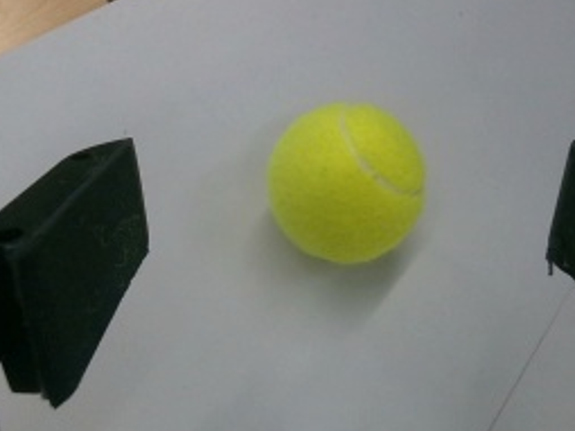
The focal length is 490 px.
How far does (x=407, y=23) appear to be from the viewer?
0.32m

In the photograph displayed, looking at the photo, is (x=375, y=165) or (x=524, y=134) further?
(x=524, y=134)

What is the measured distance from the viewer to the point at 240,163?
9.73 inches

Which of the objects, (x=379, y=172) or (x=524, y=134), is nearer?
(x=379, y=172)

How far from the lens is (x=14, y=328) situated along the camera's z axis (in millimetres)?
70

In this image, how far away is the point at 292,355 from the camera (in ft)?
0.66

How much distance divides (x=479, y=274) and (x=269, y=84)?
0.500ft

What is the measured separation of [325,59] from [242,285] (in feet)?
0.51

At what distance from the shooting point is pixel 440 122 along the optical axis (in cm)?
27.8

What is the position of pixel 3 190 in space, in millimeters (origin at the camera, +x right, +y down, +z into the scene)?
(-127, -11, 226)

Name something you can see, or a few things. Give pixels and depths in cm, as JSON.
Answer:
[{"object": "ball", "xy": [348, 181], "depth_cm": 17.6}]

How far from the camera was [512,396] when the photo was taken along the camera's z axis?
0.20m

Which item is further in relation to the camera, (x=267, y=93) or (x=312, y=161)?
(x=267, y=93)

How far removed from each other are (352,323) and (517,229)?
104 mm

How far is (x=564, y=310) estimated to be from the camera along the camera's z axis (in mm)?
224

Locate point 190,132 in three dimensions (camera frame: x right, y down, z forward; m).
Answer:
(-0.049, -0.043, 0.254)

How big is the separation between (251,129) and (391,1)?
0.16m

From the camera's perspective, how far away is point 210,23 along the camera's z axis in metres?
0.30
